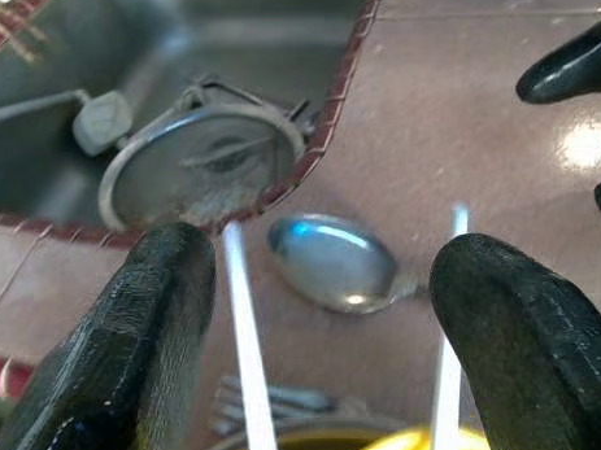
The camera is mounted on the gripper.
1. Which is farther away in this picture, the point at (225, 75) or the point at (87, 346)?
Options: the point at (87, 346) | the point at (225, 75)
the point at (225, 75)
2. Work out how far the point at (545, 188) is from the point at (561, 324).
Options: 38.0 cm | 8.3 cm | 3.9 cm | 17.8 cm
17.8 cm
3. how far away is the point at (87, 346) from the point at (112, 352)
0.4 cm.
